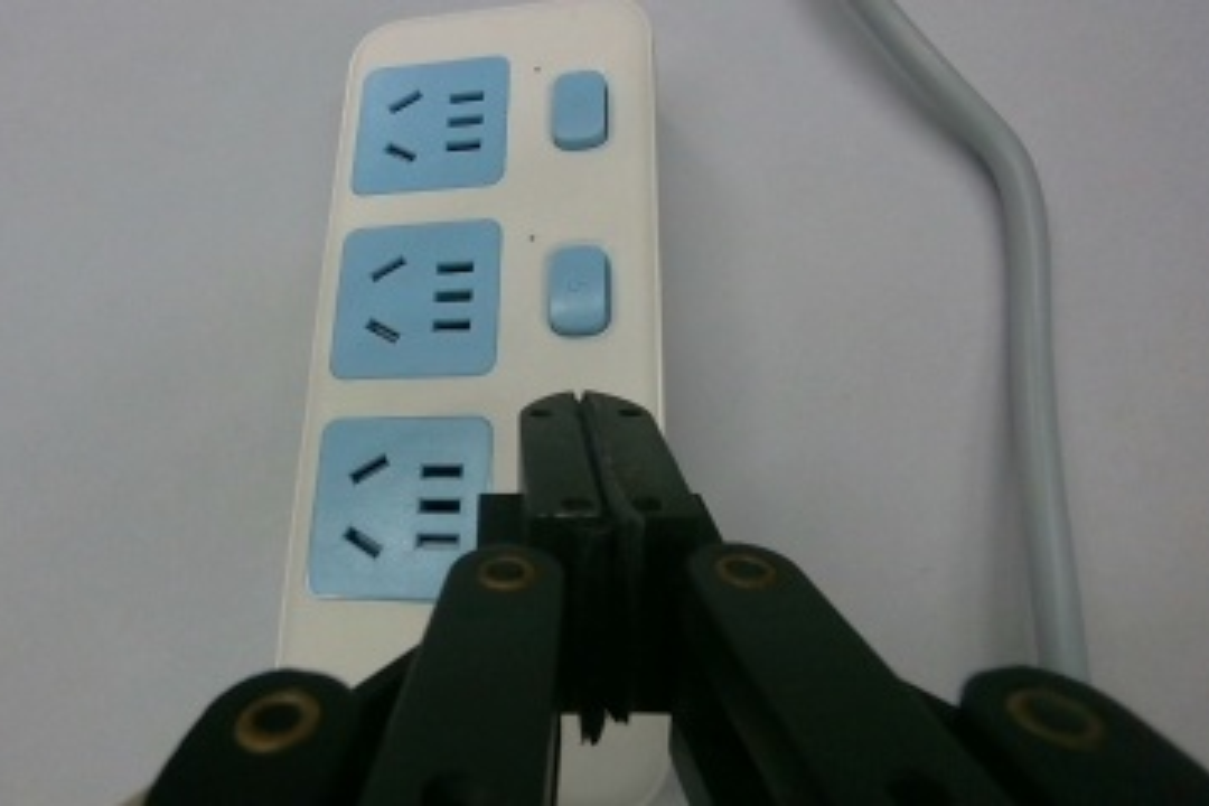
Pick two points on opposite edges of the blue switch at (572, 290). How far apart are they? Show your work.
True size ≈ 1.2 cm
Endpoints: (549, 290), (609, 290)
Size in the image = 609 - 549 = 60 px
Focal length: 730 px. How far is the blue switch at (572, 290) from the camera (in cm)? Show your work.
Depth = focal length * true size / size in the image = 730 * 1.2 / 60 = 14.6 cm
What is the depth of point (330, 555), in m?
0.13
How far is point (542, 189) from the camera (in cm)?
14.9
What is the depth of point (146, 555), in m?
0.17
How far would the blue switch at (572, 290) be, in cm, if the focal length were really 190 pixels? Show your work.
Depth = focal length * true size / size in the image = 190 * 1.2 / 60 = 3.8 cm
